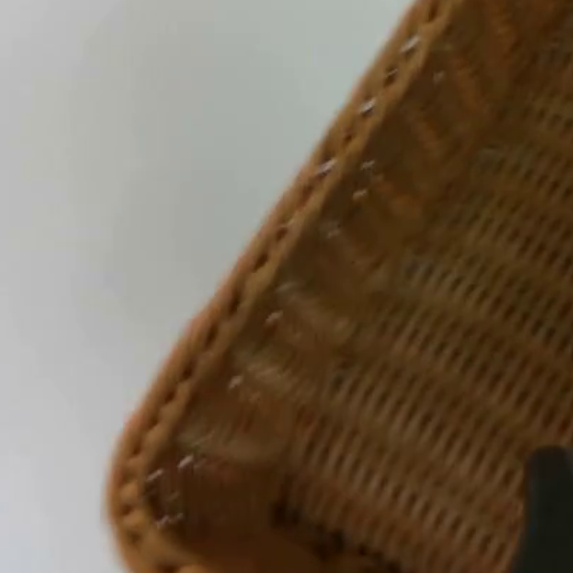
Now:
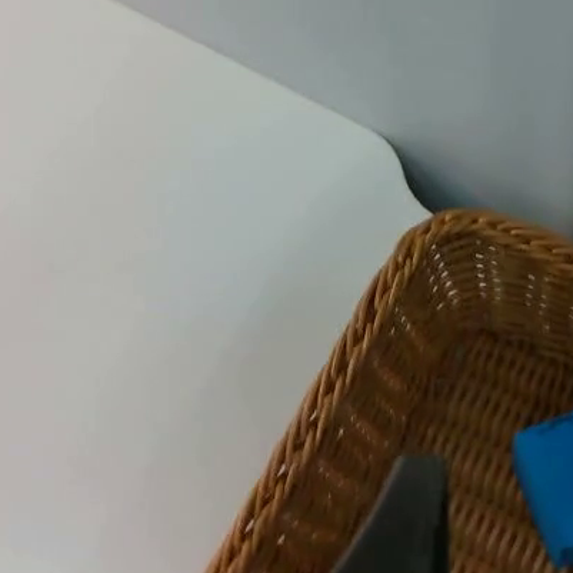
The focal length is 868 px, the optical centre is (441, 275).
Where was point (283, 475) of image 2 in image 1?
[372, 107]
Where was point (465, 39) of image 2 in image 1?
out of view
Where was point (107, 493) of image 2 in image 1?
[138, 150]
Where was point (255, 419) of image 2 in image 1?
[318, 80]
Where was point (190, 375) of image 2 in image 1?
[239, 22]
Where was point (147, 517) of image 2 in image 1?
[187, 181]
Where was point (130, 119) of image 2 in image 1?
out of view
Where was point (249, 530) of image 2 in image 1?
[329, 167]
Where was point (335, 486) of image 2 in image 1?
[427, 144]
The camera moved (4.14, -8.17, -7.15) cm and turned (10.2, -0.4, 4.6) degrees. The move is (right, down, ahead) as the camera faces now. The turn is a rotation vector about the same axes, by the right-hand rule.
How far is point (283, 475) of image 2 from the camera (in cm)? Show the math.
Same point in image 1: (372, 107)
Lens distortion: small
With the camera's turn undone = (372, 107) rotated by (-10.2, 0.4, -4.6) degrees = (372, 269)
Shift in y = 269 - 475 = -206 px
Pixels from centre = 269 - 275 = -6 px
Depth = (focal length * move down - pixels from centre * move ahead) / shift = (868 * (-8.17) - (-6) * (-7.15)) / (-206) = (-7091.56 - 42.9) / (-206) = -7134.46 / (-206) = 34.6 cm
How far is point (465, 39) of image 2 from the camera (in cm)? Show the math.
Same point in image 1: out of view, so can't triangulate
Depth by eye ≈ 38.2 cm
